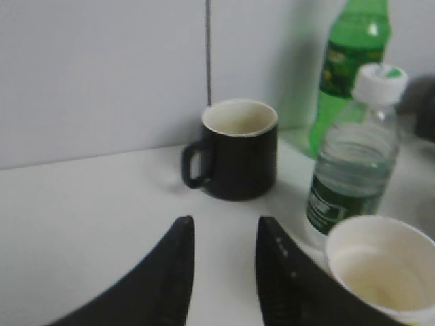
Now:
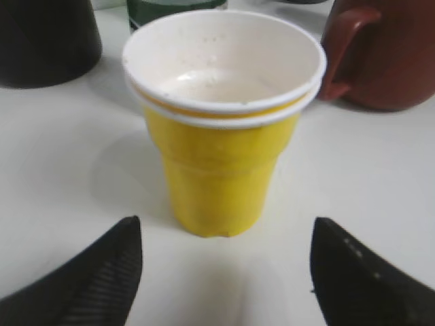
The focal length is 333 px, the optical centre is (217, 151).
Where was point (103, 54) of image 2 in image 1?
[275, 177]
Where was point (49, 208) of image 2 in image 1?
[249, 306]
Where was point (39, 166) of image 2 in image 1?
[240, 270]
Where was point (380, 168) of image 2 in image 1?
out of view
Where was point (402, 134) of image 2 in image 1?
out of view
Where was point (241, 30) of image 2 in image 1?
[398, 234]
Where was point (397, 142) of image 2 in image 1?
out of view
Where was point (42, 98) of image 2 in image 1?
[237, 212]
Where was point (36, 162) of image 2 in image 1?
[238, 267]
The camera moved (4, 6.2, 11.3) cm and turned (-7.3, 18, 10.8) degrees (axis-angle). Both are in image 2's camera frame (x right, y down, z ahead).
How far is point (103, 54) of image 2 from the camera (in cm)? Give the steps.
Match in image 1: (275, 177)
Lens distortion: small
Without the rotation = (275, 177) rotated by (7.3, -18, -10.8) degrees = (170, 133)
Shift in y = 133 - 54 = 79 px
Pixels from centre = 133 - 151 = -18 px
Depth = (focal length × move down - pixels from centre × move ahead) / shift = (333 × 6.2 - (-18) × 11.3) / 79 = (2064.6 - (-203.4)) / 79 = 2268 / 79 = 28.7 cm
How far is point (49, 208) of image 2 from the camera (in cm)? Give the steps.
Match in image 1: (249, 306)
Lens distortion: small
Without the rotation = (249, 306) rotated by (7.3, -18, -10.8) degrees = (168, 259)
Shift in x = 168 - 49 = 119 px
Pixels from centre = 168 - 217 = -49 px
Depth = (focal length × move right - pixels from centre × move ahead) / shift = (333 × 4 - (-49) × 11.3) / 119 = (1332 - (-553.7)) / 119 = 1885.7 / 119 = 15.8 cm
